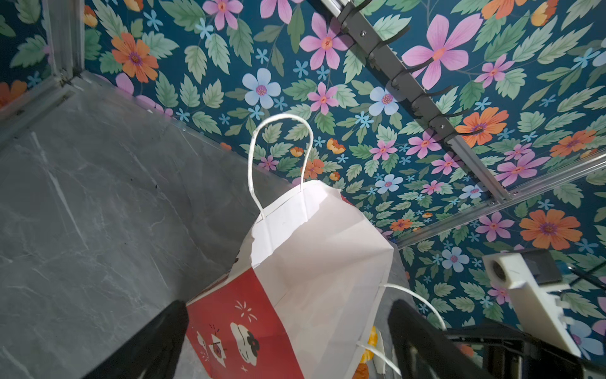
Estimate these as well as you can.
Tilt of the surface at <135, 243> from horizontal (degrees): 0
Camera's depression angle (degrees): 36
